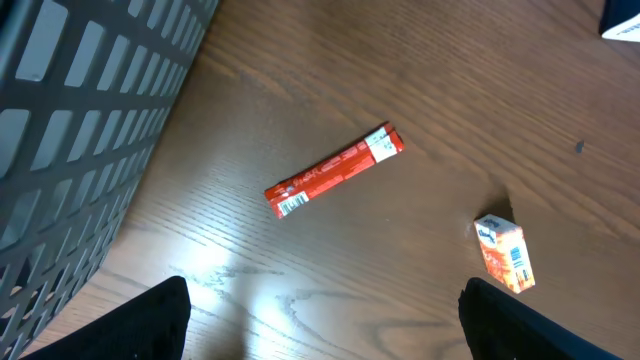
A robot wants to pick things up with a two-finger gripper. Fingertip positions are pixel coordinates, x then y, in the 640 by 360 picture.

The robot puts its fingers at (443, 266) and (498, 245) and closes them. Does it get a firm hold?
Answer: No

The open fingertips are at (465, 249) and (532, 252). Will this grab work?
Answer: Yes

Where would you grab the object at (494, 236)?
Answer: [[472, 260], [527, 240]]

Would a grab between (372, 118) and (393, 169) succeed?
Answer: No

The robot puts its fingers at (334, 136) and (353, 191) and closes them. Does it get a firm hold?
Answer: Yes

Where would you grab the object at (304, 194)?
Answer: [[323, 150], [344, 189]]

